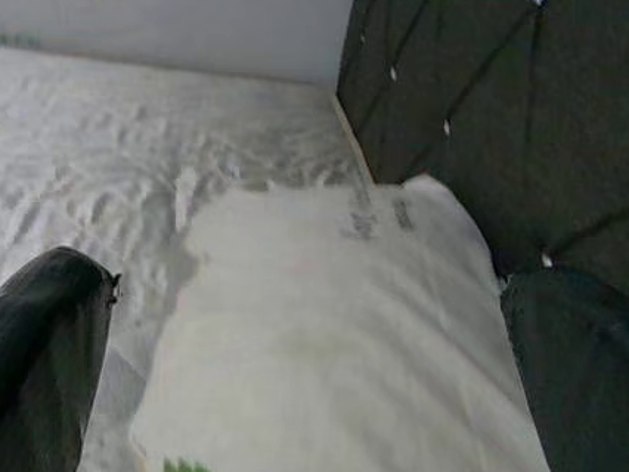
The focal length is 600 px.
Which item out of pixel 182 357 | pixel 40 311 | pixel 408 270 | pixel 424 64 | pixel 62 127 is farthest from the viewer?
pixel 62 127

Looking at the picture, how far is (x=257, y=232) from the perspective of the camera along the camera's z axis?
1.737 ft

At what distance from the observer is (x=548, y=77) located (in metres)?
0.543

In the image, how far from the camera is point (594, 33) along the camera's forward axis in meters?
0.490

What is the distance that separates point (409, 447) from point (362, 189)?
351 mm

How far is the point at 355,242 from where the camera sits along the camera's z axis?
497 millimetres

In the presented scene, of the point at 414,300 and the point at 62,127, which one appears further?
the point at 62,127

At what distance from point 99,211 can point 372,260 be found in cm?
46.2

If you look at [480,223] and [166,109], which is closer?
[480,223]

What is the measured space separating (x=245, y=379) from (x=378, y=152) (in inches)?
26.87

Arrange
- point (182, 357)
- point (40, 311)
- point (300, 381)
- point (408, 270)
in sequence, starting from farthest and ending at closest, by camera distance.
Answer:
point (408, 270) → point (182, 357) → point (300, 381) → point (40, 311)

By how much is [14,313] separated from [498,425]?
32.6 cm

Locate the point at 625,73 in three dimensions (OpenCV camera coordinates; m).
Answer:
(0.218, -0.114, 0.450)

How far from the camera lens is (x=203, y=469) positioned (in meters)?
0.332

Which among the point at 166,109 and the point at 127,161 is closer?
the point at 127,161

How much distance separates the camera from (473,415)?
0.351m

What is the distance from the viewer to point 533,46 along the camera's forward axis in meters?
0.573

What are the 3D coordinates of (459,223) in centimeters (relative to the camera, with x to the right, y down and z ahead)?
(13.9, -1.1, 59.7)

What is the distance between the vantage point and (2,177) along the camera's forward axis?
817mm

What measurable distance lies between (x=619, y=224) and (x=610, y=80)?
11.0 cm

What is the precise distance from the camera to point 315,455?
0.322m

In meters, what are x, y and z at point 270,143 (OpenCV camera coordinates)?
(-0.079, -0.162, 1.076)

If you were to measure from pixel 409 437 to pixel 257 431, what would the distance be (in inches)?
3.33
